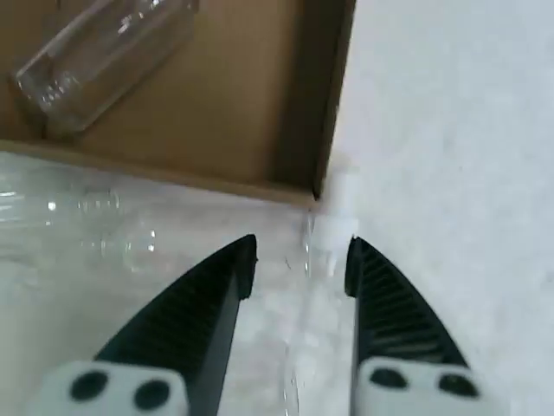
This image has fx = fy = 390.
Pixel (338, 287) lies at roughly 8.7 inches from the camera.
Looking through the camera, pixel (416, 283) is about 8.7 inches away.
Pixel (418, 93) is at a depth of 8.7 inches.
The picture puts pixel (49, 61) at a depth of 8.9 inches.
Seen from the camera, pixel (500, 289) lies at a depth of 8.6 inches.
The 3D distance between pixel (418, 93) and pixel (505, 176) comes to 2.6 inches.
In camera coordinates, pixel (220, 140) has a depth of 8.8 inches.
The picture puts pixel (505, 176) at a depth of 8.6 inches.
